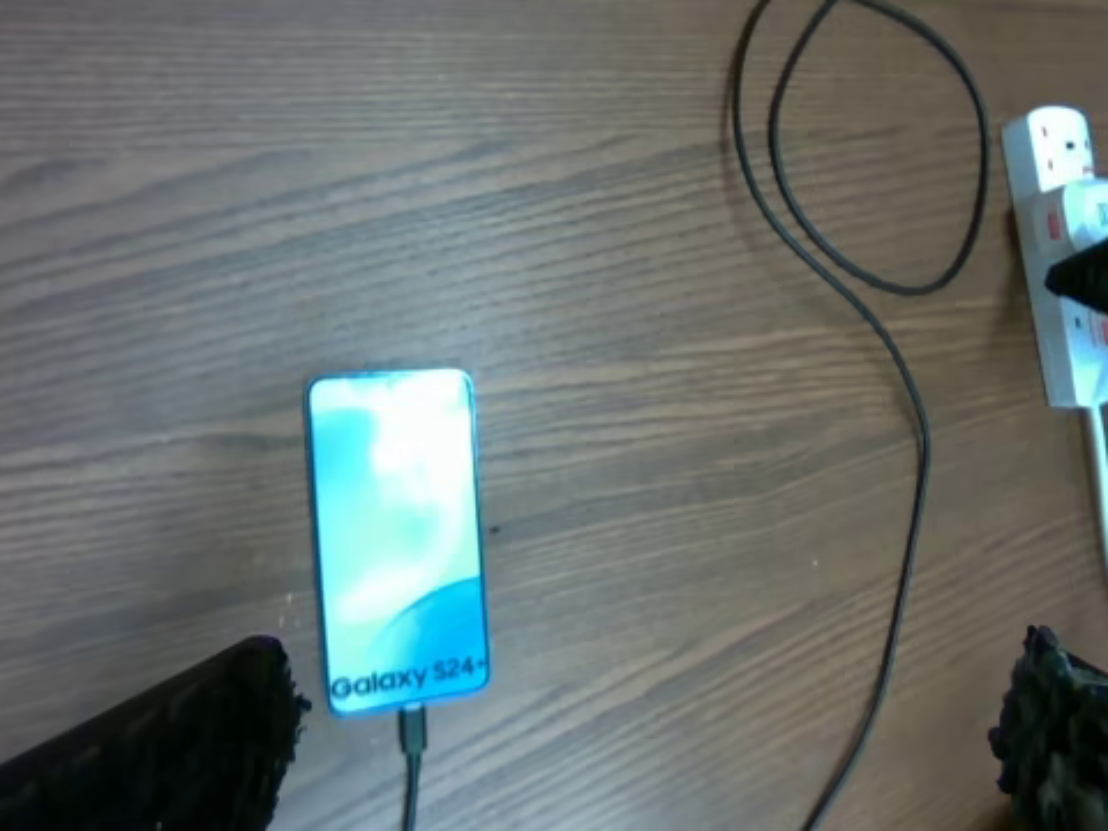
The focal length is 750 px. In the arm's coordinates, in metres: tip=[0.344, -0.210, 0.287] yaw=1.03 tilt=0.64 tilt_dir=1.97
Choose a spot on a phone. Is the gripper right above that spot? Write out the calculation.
Phone: at (391, 418)
Spot straight below the gripper: (413, 512)
Error right in the picture ≈ -0.012 m
Error up in the picture ≈ 0.044 m
Picture right, in the arm's axes = (cos(yaw), sin(yaw)) = (cos(1.03), sin(1.03)) = (0.515, 0.857)
Picture up, in the arm's axes = (-sin(yaw), cos(yaw)) = (-0.857, 0.515)
Move = error right × picture right + error up × picture up = -0.012 × (0.515, 0.857) + 0.044 × (-0.857, 0.515) = (-0.044, 0.012) m
Goal = tip + move = (0.344, -0.210) + (-0.044, 0.012) = (0.300, -0.198) m
Distance to move = √((-0.044)² + 0.012²) = 0.046 m
Lined up (within 0.02 m)? 0.046 ≥ 0.02, so no
